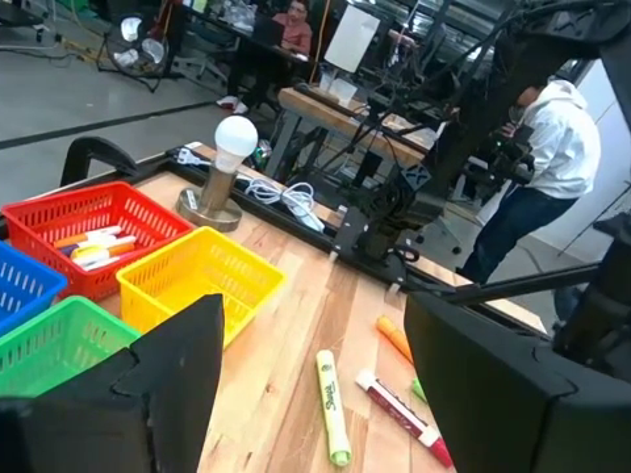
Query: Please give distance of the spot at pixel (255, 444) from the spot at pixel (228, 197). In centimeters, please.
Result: Somewhere around 37.3cm.
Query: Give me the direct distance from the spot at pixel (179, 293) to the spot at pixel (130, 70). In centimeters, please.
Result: Approximately 433.4cm.
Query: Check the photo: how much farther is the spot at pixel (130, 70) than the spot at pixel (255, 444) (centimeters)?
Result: The spot at pixel (130, 70) sits 372.4cm further back.
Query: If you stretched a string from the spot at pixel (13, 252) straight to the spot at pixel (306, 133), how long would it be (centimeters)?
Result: It comes to 240.7cm.
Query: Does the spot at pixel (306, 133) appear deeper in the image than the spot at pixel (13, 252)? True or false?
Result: True.
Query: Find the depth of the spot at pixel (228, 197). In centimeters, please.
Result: That's 62.2cm.
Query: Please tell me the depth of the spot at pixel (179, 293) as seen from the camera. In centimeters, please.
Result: It's about 44.8cm away.
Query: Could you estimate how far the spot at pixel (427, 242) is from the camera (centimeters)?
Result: Roughly 349.1cm.
